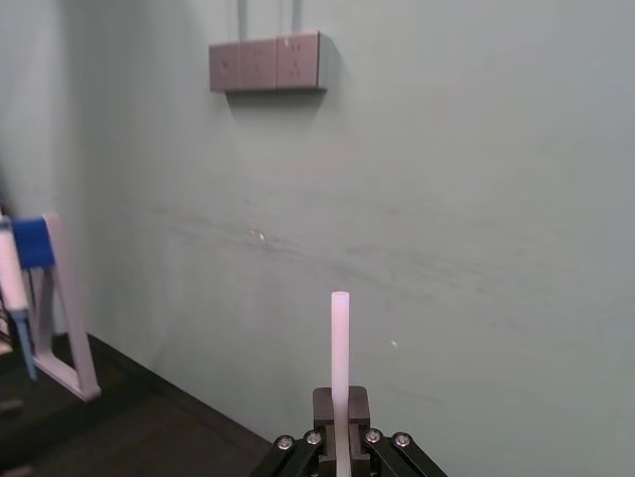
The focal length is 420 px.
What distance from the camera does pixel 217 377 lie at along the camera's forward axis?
3.453 feet

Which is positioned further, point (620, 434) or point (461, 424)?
point (461, 424)

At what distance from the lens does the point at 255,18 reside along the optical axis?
0.808 metres

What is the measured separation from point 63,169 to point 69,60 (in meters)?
0.335

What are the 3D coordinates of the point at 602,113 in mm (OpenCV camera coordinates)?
(355, -156, 523)

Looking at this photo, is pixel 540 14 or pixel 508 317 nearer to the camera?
pixel 540 14

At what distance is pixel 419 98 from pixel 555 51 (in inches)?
7.34

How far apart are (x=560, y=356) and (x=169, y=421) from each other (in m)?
0.566

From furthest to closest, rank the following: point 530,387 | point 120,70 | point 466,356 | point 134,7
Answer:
point 120,70 → point 134,7 → point 466,356 → point 530,387

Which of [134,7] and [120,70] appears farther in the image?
[120,70]

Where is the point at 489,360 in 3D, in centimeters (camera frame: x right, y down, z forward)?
(27.0, 19.1, 65.0)

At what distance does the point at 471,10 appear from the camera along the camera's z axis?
1.940ft

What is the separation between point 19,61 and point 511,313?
5.352 ft

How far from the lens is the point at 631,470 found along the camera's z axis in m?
0.563

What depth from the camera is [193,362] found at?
3.617ft

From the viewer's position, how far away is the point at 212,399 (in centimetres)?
108.5

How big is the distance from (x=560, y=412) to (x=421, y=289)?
26.6 centimetres

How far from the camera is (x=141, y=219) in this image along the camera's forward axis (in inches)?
44.23

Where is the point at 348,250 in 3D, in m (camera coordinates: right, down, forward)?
(0.056, 0.023, 0.768)

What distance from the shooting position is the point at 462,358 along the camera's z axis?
67.5 centimetres

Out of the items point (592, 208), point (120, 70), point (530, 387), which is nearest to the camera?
point (592, 208)

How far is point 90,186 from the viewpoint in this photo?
124.8cm

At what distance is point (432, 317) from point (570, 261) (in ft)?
0.733
